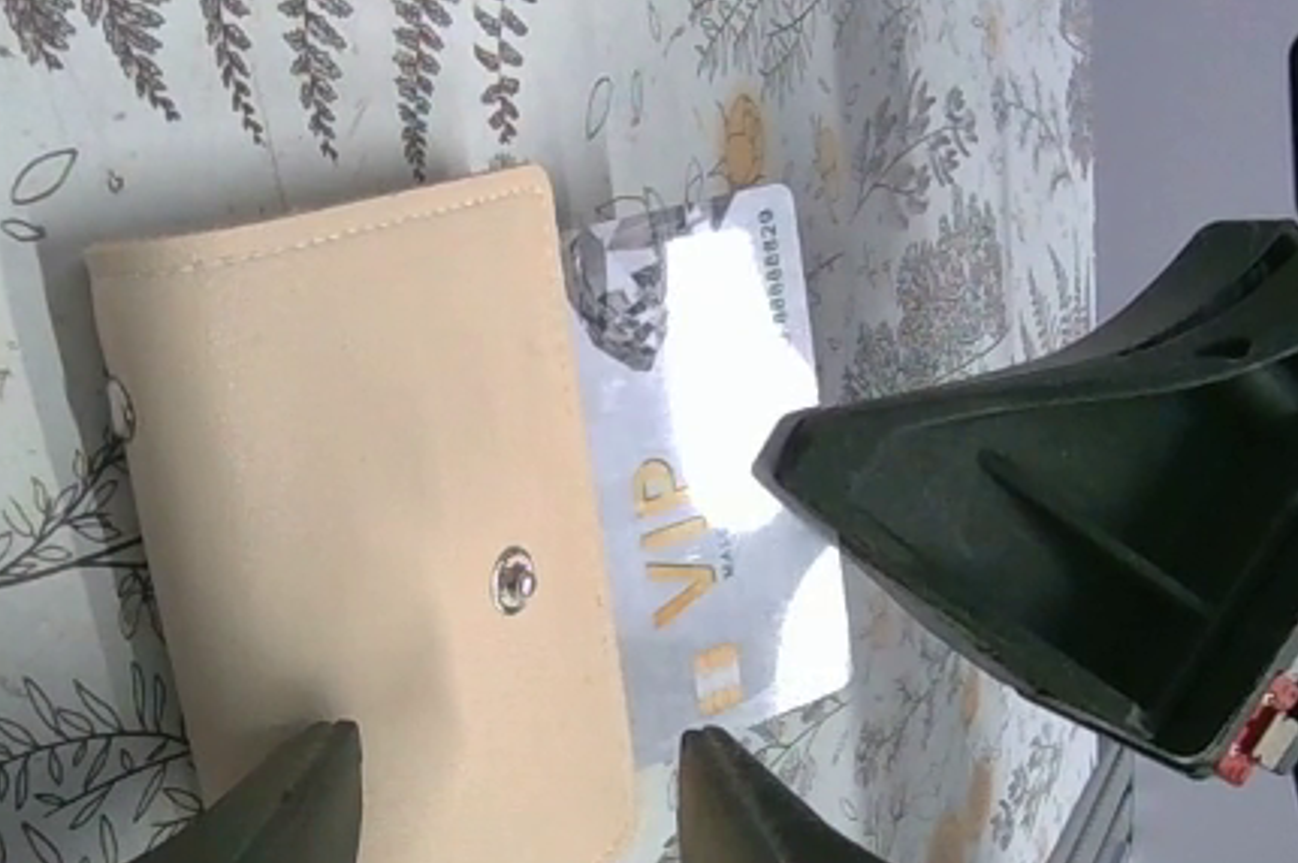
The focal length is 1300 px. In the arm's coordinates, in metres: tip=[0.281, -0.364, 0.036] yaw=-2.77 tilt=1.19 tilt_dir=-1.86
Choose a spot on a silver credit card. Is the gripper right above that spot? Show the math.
Silver credit card: at (725, 466)
Where the gripper would land: (428, 737)
Gap right in the image ≈ 0.073 m
Gap up in the image ≈ 0.035 m
Image right, in the arm's axes = (cos(yaw), sin(yaw)) = (cos(-2.77), sin(-2.77)) = (-0.932, -0.363)
Image up, in the arm's axes = (-sin(yaw), cos(yaw)) = (0.363, -0.932)
Move = gap right × image right + gap up × image up = 0.073 × (-0.932, -0.363) + 0.035 × (0.363, -0.932) = (-0.055, -0.059) m
Goal = tip + move = (0.281, -0.364) + (-0.055, -0.059) = (0.226, -0.423) m
Length of the move = √((-0.055)² + (-0.059)²) = 0.081 m
Lined up (within 0.02 m)? 0.081 ≥ 0.02, so no
